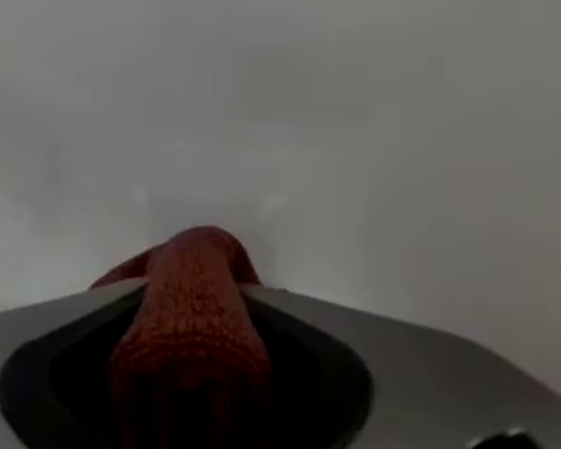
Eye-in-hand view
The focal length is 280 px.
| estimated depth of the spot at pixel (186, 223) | 0.164 metres. |
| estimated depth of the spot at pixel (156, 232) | 0.163 metres. |
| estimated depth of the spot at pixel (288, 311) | 0.094 metres. |
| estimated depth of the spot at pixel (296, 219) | 0.169 metres. |
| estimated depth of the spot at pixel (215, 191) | 0.160 metres. |
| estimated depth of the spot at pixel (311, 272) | 0.175 metres. |
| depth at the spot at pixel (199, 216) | 0.163 metres. |
